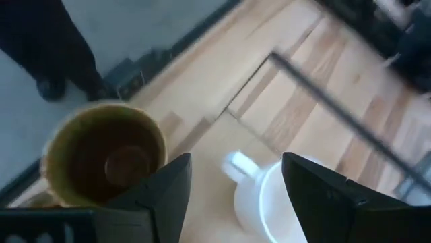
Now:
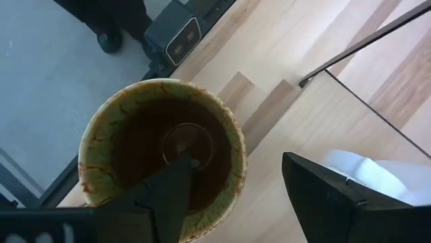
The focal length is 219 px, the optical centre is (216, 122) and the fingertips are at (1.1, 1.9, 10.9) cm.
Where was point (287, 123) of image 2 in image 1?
[203, 144]
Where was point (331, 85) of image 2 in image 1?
[231, 122]
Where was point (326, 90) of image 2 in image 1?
[228, 125]
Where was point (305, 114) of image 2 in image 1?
[215, 139]
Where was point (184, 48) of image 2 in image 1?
[131, 90]
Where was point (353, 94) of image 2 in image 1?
[249, 130]
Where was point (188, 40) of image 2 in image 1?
[134, 86]
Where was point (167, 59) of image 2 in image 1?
[117, 97]
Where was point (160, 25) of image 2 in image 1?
[115, 73]
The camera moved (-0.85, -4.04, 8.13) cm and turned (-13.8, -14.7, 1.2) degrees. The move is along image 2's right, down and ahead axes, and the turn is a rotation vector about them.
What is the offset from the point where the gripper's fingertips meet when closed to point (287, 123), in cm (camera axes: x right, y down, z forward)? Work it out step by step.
Same point in image 1: (203, 144)
Lens distortion: small
Without the rotation = (203, 144) rotated by (13.8, 14.7, -1.2) degrees = (260, 90)
Parallax in y = 90 - 123 = -33 px
Pixels from centre = 90 - 122 = -32 px
Depth = (focal length * move down - pixels from centre * move ahead) / parallax = (219 * (-4.04) - (-32) * 8.13) / (-33) = (-884.76 - (-260.16)) / (-33) = -624.6 / (-33) = 18.9 cm
Right of the camera = (x - centre x) * depth / focal length = (287 - 216) * 18.9 / 219 = 6.1 cm
Down from the camera = (y - centre y) * depth / focal length = (123 - 122) * 18.9 / 219 = 0.1 cm
From the fingertips = (right, down, depth) - fingertips = (6.1, 0.1, 18.9) - (1.1, 1.9, 10.9) = (5.0, -1.8, 8.0) cm
Would the fingertips close on that exact spot? no
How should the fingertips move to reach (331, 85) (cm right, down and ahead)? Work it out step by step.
Same point in image 1: (231, 122)
Lens distortion: small
Without the rotation = (231, 122) rotated by (13.8, 14.7, -1.2) degrees = (291, 65)
Parallax in x = 291 - 331 = -40 px
Pixels from centre = 291 - 216 = 75 px
Depth = (focal length * move right - pixels from centre * move ahead) / parallax = (219 * (-0.85) - 75 * 8.13) / (-40) = (-186.15 - 609.75) / (-40) = -795.9 / (-40) = 19.9 cm
Right of the camera ~ 10.6 cm
Down from the camera ~ -3.3 cm
From the fingertips = (right, down, depth) - fingertips = (10.6, -3.3, 19.9) - (1.1, 1.9, 10.9) = (9.5, -5.2, 9.0) cm
Would the fingertips close on that exact spot? no
